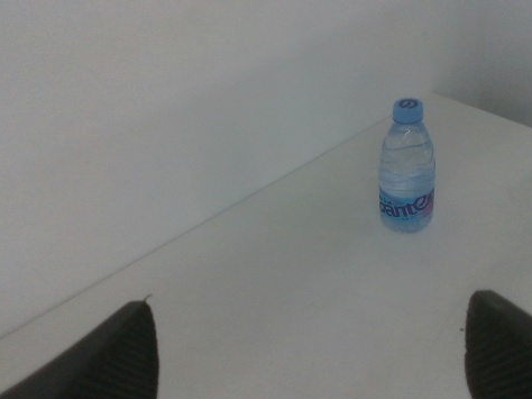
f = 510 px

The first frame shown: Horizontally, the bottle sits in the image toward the right.
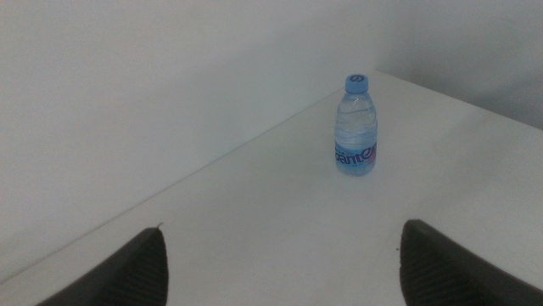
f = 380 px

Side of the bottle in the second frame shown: right.
